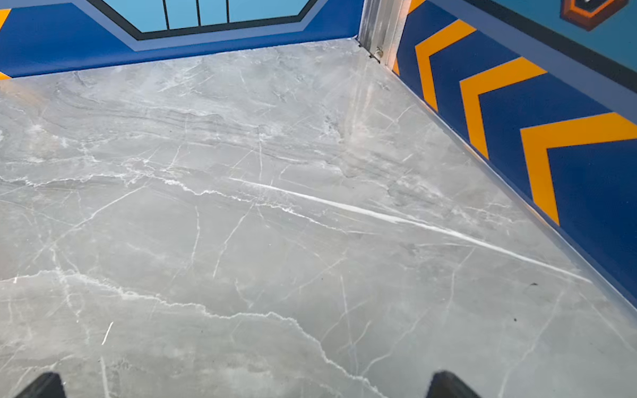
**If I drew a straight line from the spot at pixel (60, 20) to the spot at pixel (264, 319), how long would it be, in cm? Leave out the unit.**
37.7

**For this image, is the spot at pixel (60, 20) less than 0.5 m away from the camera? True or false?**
true

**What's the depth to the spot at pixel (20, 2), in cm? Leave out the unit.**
31.4

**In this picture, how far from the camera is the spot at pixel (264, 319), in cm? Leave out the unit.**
19.6

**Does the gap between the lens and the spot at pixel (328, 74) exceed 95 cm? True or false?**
false

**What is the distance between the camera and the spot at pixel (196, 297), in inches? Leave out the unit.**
7.8

